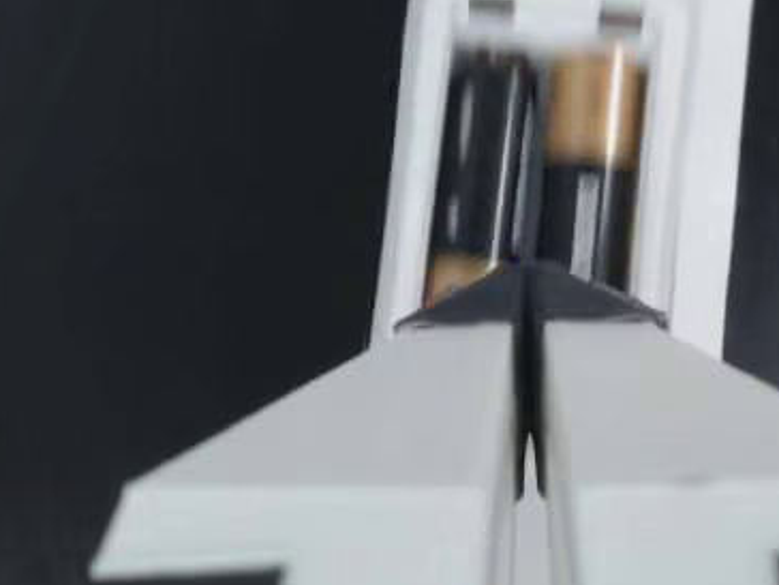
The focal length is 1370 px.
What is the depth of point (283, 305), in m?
0.230
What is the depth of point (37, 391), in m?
0.227
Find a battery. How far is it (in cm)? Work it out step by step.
Pixel: (596, 112)
Endpoints: (546, 160), (635, 168)
Size in the image = √((635 − 546)² + (168 − 160)²) = 89 px
True size ≈ 1.4 cm
Depth = focal length × true size / size in the image = 1370 × 1.4 / 89 = 21.6 cm
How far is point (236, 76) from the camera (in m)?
0.236
